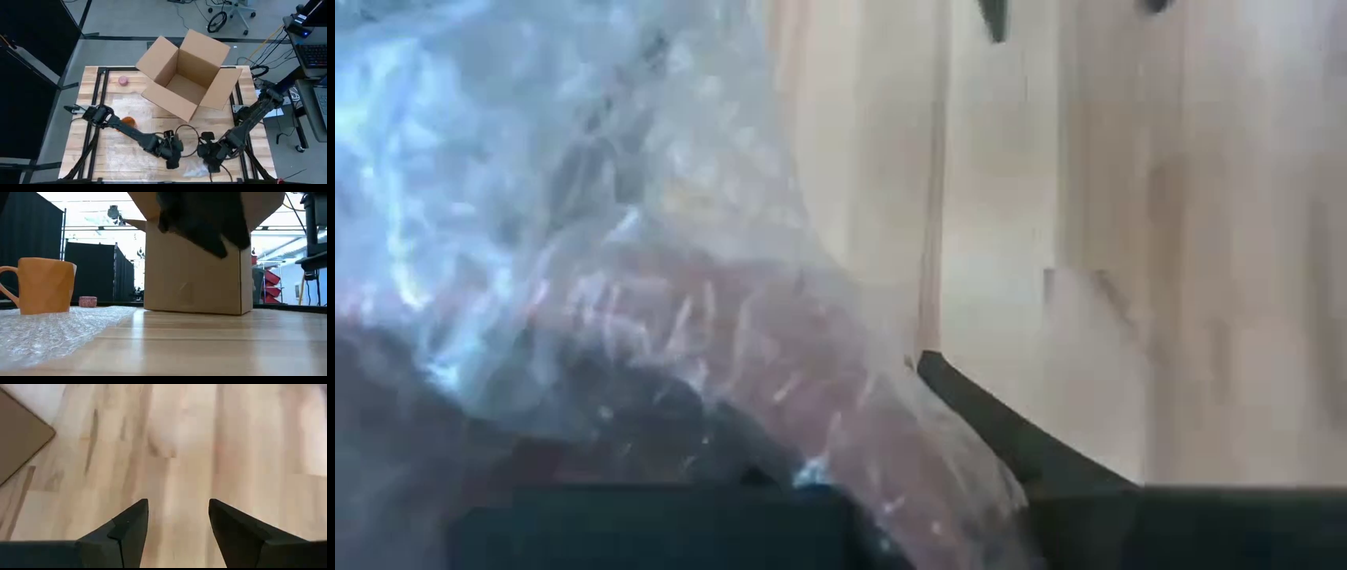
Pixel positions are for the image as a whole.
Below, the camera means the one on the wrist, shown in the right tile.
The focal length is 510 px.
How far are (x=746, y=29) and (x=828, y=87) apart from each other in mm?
53

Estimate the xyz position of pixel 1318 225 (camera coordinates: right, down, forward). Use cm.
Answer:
(20.5, -2.6, 21.6)

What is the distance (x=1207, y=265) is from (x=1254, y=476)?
0.296ft

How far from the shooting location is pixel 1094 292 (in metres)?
0.227

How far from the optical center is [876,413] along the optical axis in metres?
0.077

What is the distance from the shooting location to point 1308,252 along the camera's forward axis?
0.216 metres

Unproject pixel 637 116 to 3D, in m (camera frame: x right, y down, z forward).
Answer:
(-0.095, -0.081, 0.242)

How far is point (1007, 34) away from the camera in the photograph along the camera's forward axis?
239 millimetres

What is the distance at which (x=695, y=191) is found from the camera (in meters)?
0.242

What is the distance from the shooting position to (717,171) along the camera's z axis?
0.246 metres

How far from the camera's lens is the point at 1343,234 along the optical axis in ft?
0.703

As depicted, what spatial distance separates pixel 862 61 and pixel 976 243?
103 mm

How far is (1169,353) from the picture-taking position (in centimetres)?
22.2

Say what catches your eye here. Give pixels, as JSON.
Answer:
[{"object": "wrap", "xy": [637, 237]}]

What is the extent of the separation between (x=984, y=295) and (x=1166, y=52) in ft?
0.447
